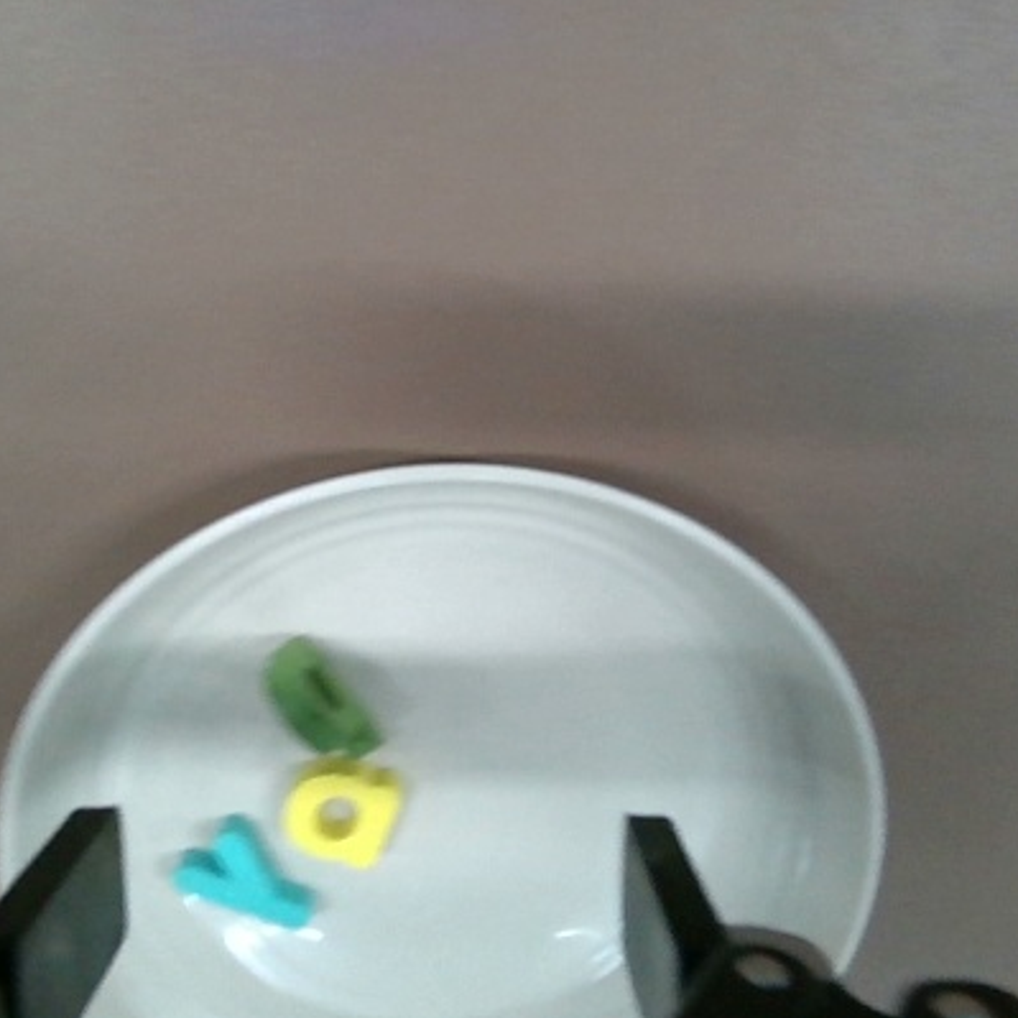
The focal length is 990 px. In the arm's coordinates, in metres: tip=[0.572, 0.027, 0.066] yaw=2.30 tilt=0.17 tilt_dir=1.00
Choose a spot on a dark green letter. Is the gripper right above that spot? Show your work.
Dark green letter: at (320, 695)
Going straight down, the gripper lands at: (382, 670)
Gap right in the picture ~ -0.015 m
Gap up in the picture ~ -0.004 m
Picture right, in the arm's axes = (cos(yaw), sin(yaw)) = (cos(2.30), sin(2.30)) = (-0.666, 0.746)
Picture up, in the arm's axes = (-sin(yaw), cos(yaw)) = (-0.746, -0.666)
Move = gap right * picture right + gap up * picture up = -0.015 * (-0.666, 0.746) + (-0.004) * (-0.746, -0.666) = (0.013, -0.009) m
New position = tip + move = (0.572, 0.027) + (0.013, -0.009) = (0.585, 0.018) m
Length of the move = sqrt(0.013**2 + (-0.009)**2) = 0.016 m
Lined up (within 0.02 m)? 0.016 < 0.02, so yes
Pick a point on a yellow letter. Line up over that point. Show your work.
Yellow letter: at (343, 812)
Going straight down, the gripper lands at: (382, 670)
Gap right in the picture ~ -0.011 m
Gap up in the picture ~ -0.038 m
Picture right, in the arm's axes = (cos(yaw), sin(yaw)) = (cos(2.30), sin(2.30)) = (-0.666, 0.746)
Picture up, in the arm's axes = (-sin(yaw), cos(yaw)) = (-0.746, -0.666)
Move = gap right * picture right + gap up * picture up = -0.011 * (-0.666, 0.746) + (-0.038) * (-0.746, -0.666) = (0.036, 0.017) m
New position = tip + move = (0.572, 0.027) + (0.036, 0.017) = (0.608, 0.044) m
Length of the move = sqrt(0.036**2 + 0.017**2) = 0.040 m
Lined up before moving (within 0.02 m)? 0.040 >= 0.02, so no
